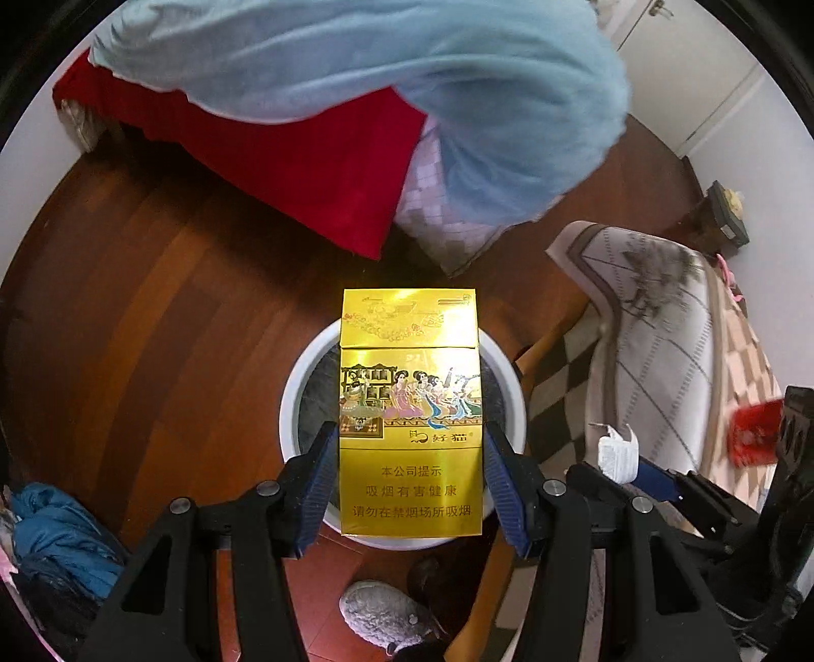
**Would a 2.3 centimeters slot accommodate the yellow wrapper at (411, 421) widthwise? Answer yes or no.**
No

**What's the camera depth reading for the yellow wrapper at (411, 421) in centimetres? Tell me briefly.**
11.3 centimeters.

